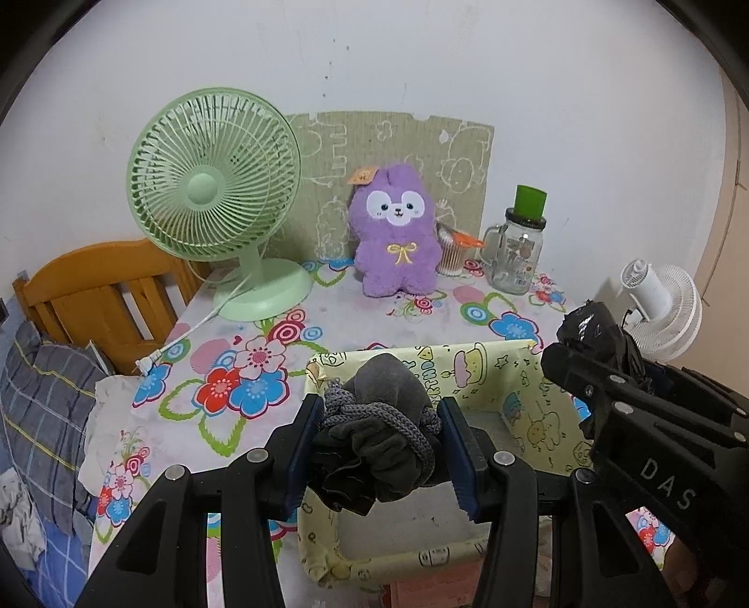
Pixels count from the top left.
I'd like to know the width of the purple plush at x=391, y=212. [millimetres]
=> 123 mm
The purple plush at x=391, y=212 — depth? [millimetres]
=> 411 mm
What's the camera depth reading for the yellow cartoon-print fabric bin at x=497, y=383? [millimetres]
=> 251 mm
